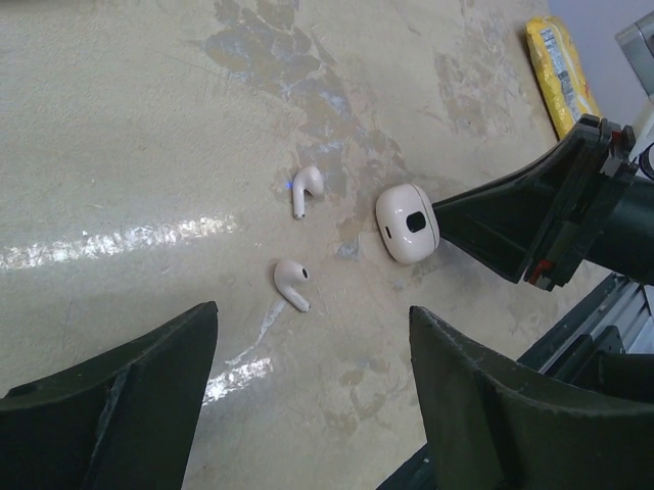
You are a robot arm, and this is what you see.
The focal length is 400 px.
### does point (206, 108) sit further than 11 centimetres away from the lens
yes

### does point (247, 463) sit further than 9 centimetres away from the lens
yes

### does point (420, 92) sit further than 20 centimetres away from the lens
yes

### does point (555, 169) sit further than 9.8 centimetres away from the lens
yes

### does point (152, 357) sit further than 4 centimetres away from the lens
yes

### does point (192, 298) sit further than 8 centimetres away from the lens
yes

